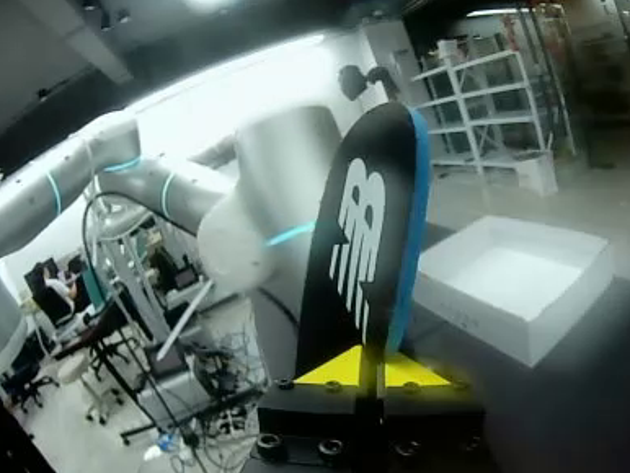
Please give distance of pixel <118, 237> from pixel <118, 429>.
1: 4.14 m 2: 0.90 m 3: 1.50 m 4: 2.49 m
3
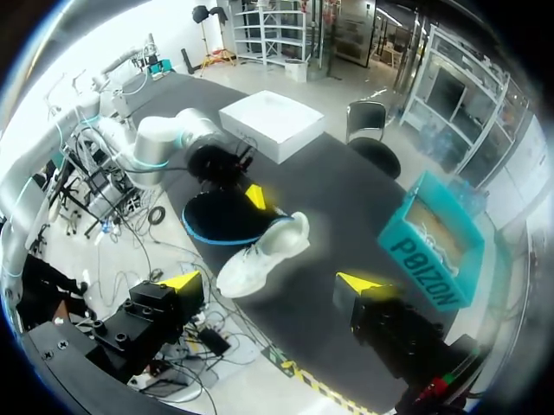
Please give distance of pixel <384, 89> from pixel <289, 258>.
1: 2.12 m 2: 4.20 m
2
